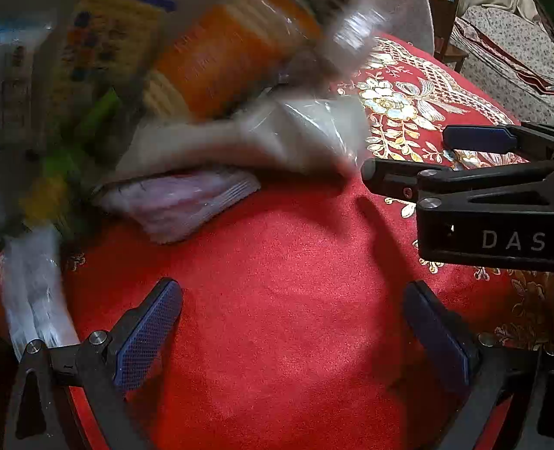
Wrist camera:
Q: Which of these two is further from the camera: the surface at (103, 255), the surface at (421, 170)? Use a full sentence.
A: Of the surface at (103, 255) and the surface at (421, 170), the one with the larger depth is the surface at (103, 255).
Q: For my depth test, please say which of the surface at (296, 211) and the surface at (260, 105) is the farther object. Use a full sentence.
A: Between the surface at (296, 211) and the surface at (260, 105), the object deeper in the scene is the surface at (296, 211).
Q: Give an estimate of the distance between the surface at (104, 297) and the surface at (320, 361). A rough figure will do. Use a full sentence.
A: From the surface at (104, 297) to the surface at (320, 361) it is 11 cm.
